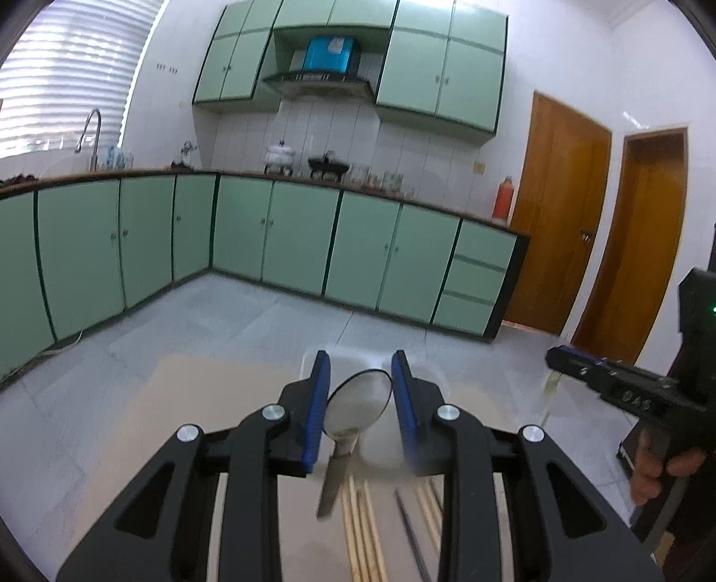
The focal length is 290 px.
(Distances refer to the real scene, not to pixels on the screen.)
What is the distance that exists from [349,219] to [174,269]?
1153 mm

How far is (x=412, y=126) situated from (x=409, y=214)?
0.81 meters

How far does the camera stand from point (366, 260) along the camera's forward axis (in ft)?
5.64

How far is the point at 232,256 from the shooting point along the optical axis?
6.206 feet

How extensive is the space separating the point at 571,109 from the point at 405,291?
214.0cm

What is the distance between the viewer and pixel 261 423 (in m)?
0.07

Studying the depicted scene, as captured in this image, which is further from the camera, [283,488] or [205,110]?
[205,110]

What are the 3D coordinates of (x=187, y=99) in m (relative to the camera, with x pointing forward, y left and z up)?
(1.579, 1.363, 1.521)

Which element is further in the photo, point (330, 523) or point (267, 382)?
point (267, 382)

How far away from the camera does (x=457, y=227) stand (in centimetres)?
154.6

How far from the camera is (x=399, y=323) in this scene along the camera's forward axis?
1.82 meters

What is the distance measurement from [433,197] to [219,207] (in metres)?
1.56

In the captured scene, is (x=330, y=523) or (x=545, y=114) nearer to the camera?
(x=330, y=523)

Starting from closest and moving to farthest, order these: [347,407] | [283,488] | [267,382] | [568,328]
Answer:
[347,407], [283,488], [267,382], [568,328]

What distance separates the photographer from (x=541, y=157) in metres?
1.72

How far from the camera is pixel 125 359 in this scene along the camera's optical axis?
0.90m

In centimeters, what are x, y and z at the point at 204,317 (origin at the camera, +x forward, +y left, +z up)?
(138.6, 83.6, -14.3)

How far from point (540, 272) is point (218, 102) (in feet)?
9.63

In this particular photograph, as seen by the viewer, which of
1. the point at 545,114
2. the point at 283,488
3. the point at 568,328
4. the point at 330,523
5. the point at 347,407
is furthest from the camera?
the point at 568,328

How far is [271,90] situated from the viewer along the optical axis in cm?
173.2

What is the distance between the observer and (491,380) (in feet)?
4.47

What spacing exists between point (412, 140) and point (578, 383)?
211.9 centimetres

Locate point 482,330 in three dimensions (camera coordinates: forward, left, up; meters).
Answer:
(1.716, -0.805, -0.256)
